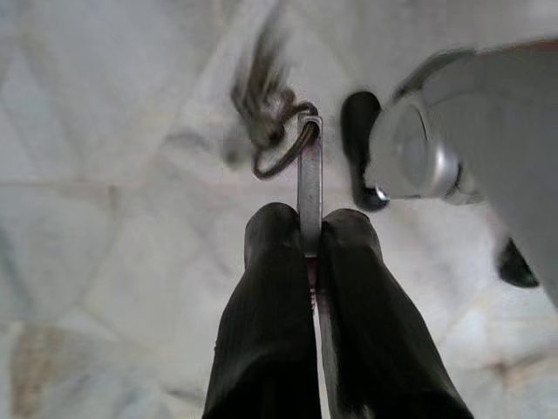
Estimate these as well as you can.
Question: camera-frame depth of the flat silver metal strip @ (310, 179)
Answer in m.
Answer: Depth: 0.088 meters.

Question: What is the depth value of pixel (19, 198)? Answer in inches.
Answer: Pixel (19, 198) sits about 30.6 inches away.

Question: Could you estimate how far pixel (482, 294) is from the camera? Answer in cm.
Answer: Somewhere near 62.9 centimeters.

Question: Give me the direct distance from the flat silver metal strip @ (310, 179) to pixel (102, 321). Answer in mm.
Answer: Estimated: 882 millimeters.

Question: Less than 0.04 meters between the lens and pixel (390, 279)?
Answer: No.

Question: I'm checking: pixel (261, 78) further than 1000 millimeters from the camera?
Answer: No.

